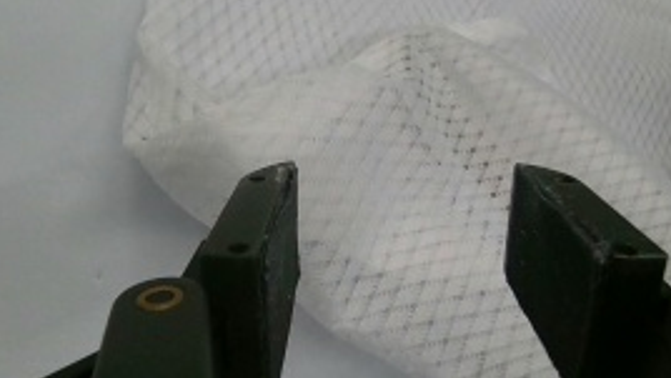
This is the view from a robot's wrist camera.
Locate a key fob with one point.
No key fob in view, so I can't say.
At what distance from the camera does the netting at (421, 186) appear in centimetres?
Estimated at 18 centimeters.
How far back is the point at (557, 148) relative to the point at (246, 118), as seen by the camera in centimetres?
3 centimeters, approximately.
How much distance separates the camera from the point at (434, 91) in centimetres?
It's 20 centimeters away.
